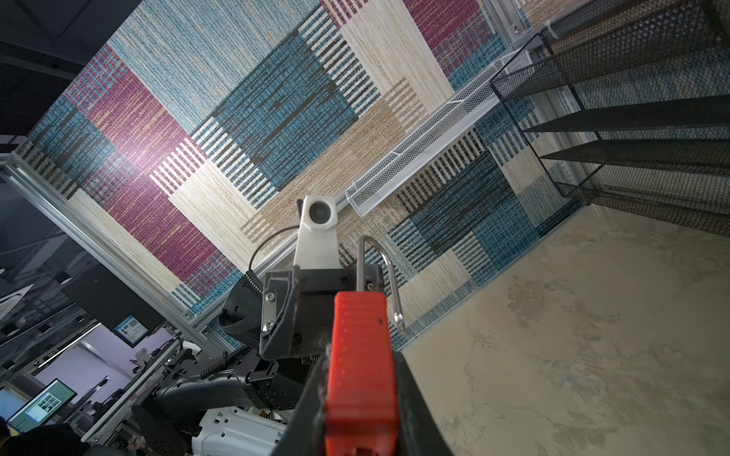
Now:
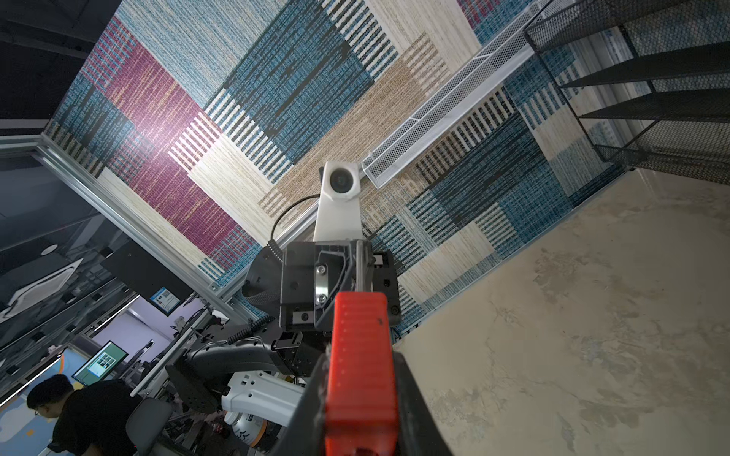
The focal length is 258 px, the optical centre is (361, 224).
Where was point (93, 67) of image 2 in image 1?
[78, 90]
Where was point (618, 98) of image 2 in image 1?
[572, 143]
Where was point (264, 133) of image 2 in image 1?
[250, 161]
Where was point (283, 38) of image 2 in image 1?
[273, 74]
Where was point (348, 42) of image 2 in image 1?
[335, 82]
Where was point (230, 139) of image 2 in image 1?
[216, 165]
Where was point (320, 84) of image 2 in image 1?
[307, 117]
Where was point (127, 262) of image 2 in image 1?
[92, 287]
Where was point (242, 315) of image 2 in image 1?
[217, 346]
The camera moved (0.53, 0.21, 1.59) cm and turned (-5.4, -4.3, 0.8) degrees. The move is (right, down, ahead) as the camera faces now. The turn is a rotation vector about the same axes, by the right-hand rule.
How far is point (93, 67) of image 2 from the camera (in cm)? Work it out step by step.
Same point in image 1: (78, 90)
Lens distortion: small, but non-square pixels can throw off triangulation
Depth ≈ 54.3 cm
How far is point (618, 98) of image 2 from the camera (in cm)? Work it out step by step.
Same point in image 1: (572, 143)
Lens distortion: small, but non-square pixels can throw off triangulation
Depth ≈ 54.3 cm
